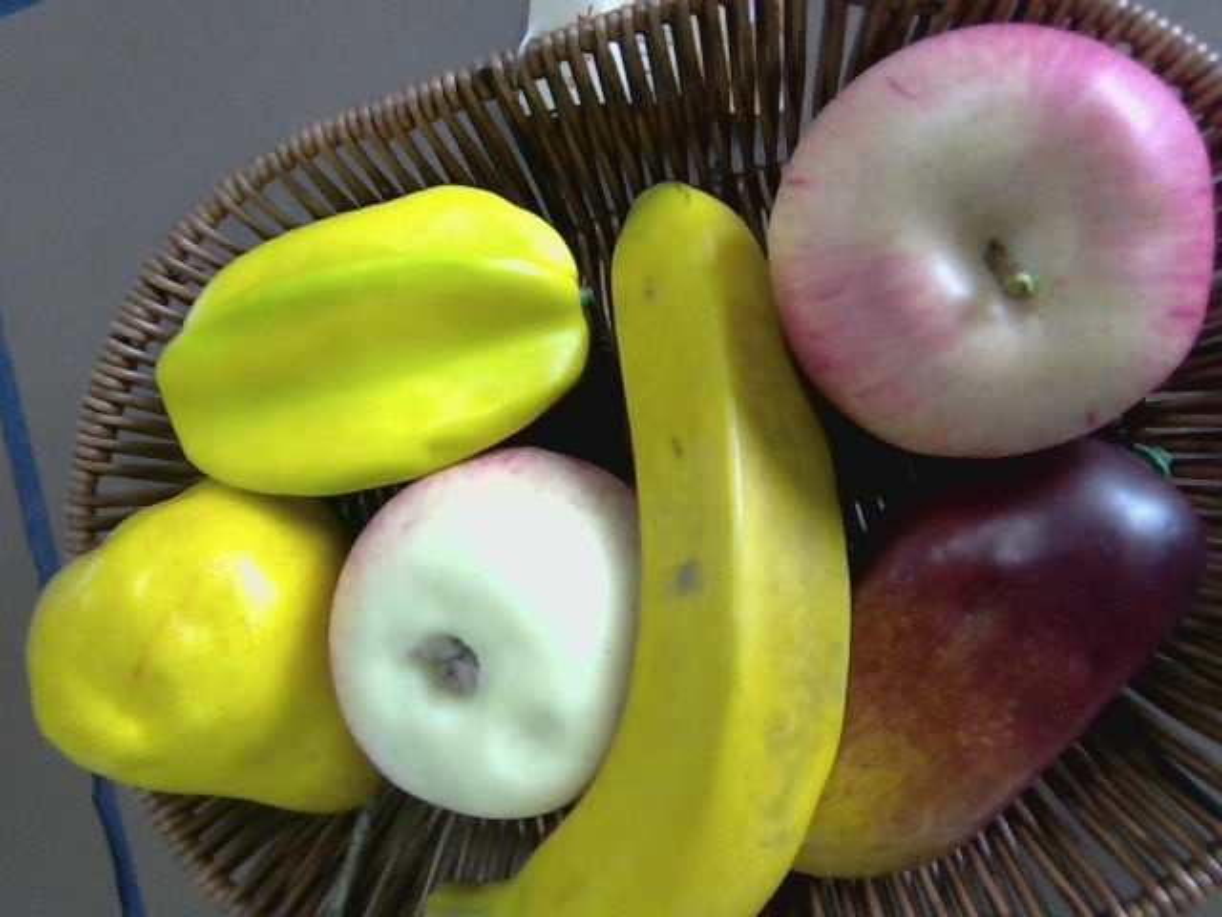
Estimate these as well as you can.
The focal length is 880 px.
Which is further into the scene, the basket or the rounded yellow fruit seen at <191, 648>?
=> basket
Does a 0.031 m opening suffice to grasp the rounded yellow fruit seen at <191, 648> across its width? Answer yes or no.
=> no
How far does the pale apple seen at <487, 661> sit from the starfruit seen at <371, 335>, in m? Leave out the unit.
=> 0.072
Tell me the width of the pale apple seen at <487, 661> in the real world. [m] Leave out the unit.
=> 0.064
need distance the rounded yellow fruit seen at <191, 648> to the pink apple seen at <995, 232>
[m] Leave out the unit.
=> 0.175
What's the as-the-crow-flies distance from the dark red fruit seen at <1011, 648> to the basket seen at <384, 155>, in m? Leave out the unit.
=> 0.179
